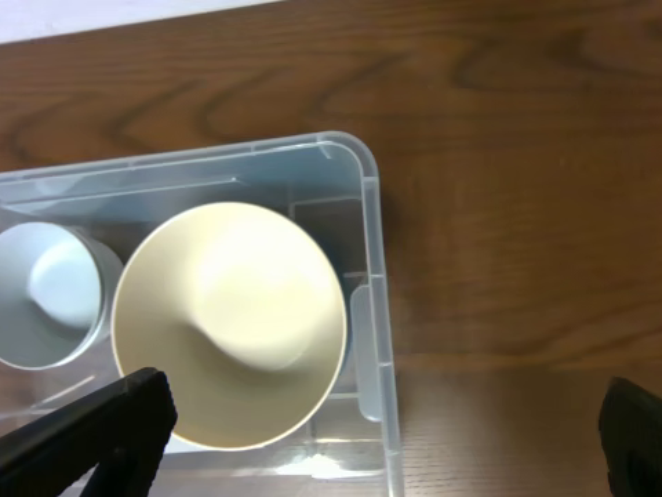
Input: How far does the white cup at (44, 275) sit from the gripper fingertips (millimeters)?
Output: 438
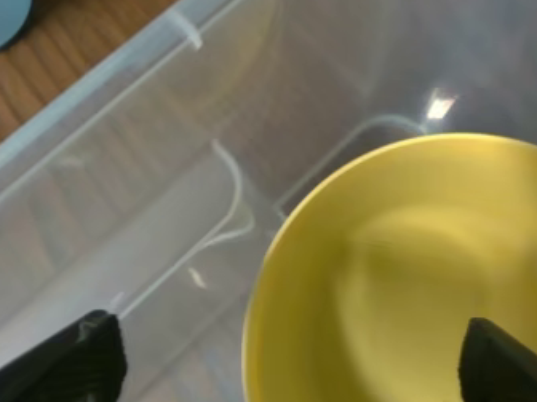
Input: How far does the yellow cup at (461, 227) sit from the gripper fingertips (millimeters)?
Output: 95
